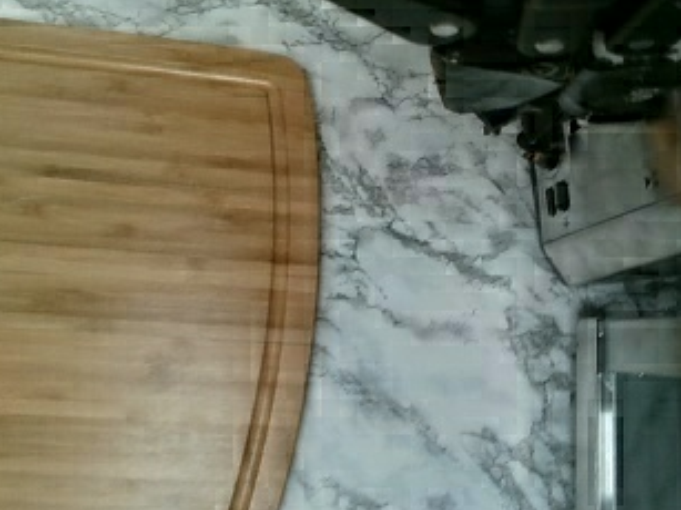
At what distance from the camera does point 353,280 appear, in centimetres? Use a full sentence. The camera sees point 353,280 at a depth of 41.0 centimetres.
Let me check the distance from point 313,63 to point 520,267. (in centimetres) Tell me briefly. Straight-line distance, point 313,63 to point 520,267: 18.0 centimetres.
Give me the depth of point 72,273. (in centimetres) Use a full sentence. The range from the camera to point 72,273 is 37.9 centimetres.
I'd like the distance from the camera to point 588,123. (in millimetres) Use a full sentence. The z-distance from the camera to point 588,123 is 332 millimetres.
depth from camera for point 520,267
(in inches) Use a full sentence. Point 520,267 lies at roughly 16.5 inches from the camera.
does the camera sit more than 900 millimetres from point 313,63 no
